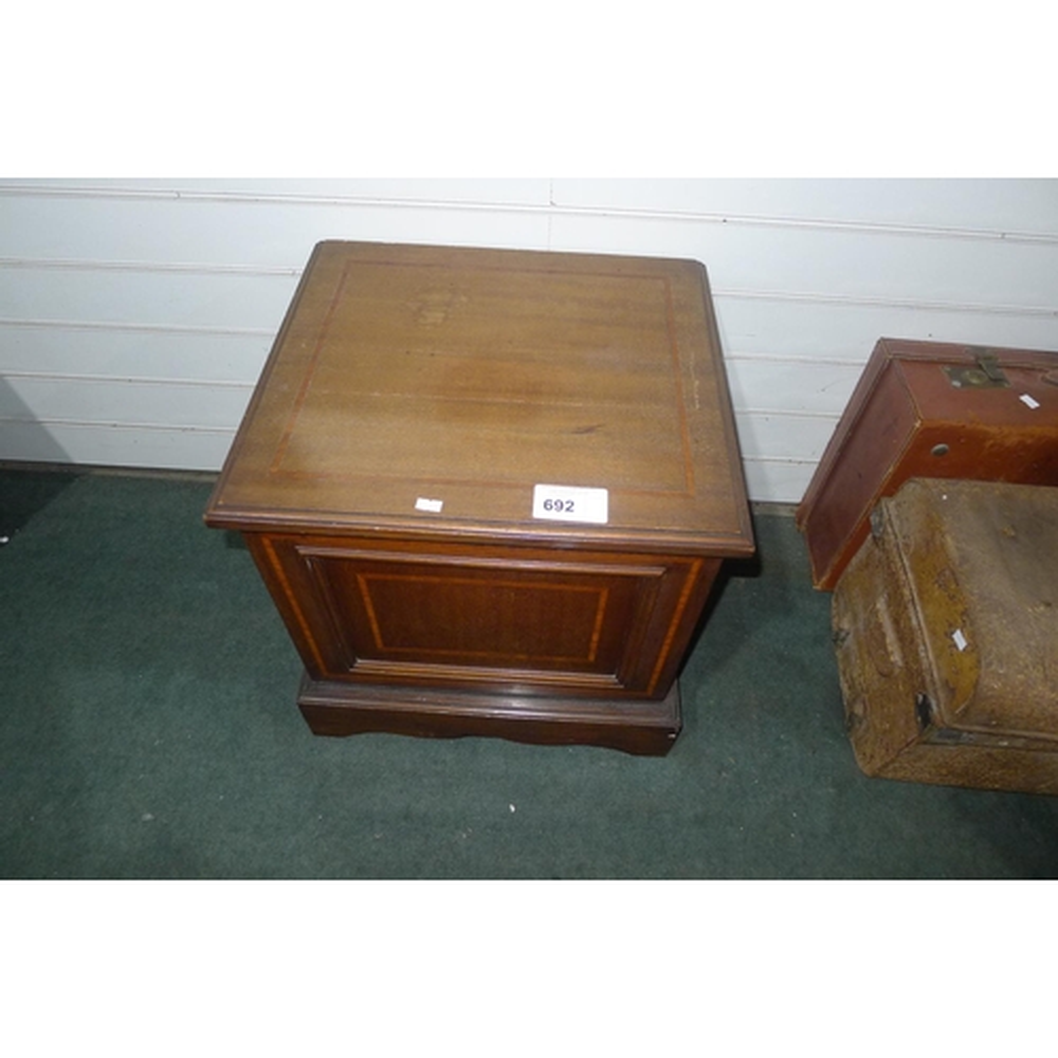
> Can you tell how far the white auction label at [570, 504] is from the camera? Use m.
Around 0.646 m
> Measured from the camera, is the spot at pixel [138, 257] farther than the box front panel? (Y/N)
Y
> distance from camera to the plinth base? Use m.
Around 0.878 m
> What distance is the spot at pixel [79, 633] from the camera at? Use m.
Around 1.056 m
